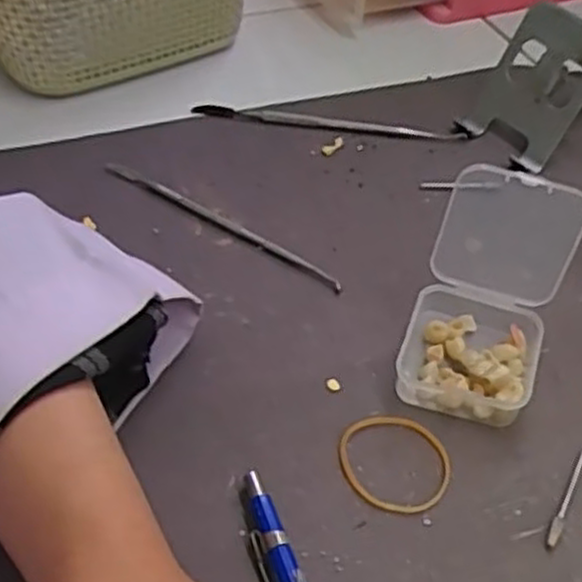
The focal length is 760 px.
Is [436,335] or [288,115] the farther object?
[288,115]

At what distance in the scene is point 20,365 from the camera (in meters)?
0.23

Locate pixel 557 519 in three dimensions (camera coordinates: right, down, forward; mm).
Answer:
(101, 86, 274)

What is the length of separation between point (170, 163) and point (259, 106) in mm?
72

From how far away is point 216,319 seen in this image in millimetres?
347

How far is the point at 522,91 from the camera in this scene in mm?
439

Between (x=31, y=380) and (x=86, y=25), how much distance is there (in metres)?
0.28

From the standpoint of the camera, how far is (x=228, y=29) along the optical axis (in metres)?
0.50

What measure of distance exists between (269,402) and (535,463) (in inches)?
4.34

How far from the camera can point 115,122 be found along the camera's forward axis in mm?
459

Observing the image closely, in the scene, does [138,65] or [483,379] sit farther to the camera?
[138,65]

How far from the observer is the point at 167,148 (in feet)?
1.44

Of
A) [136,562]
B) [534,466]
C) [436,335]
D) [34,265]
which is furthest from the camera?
[436,335]

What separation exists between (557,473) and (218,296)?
167 millimetres

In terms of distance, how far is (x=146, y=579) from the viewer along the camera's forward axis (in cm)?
19.2

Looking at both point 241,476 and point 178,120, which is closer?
point 241,476

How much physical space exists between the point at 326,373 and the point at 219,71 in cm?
26.0

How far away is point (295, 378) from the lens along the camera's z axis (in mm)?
321

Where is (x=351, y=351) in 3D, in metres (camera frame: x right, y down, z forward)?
(0.027, 0.027, 0.331)

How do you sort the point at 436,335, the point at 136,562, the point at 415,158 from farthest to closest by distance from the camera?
the point at 415,158 → the point at 436,335 → the point at 136,562

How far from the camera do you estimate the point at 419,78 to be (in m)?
0.50

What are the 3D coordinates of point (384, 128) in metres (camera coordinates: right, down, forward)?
(0.055, -0.091, 0.452)

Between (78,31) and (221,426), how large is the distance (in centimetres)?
25.4
